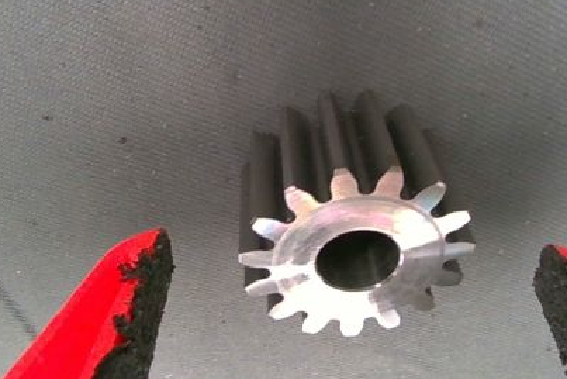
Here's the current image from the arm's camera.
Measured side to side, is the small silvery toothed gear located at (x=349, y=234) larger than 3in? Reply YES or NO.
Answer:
NO.
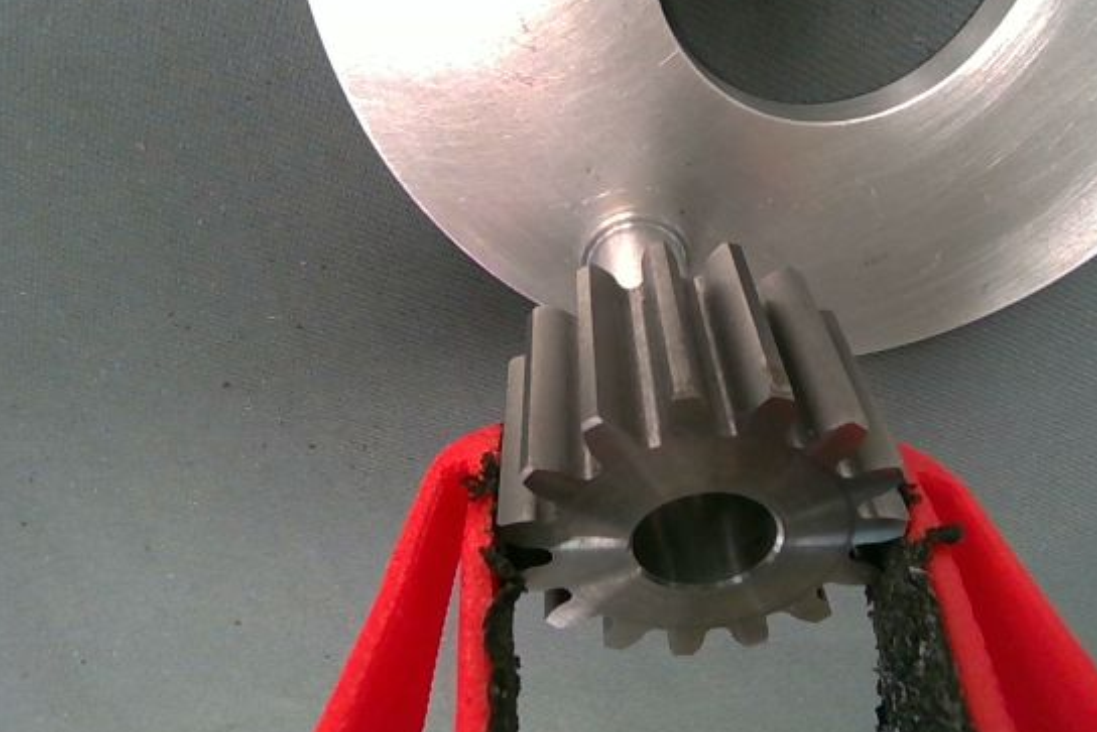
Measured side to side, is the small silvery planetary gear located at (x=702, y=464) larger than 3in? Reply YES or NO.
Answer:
NO.
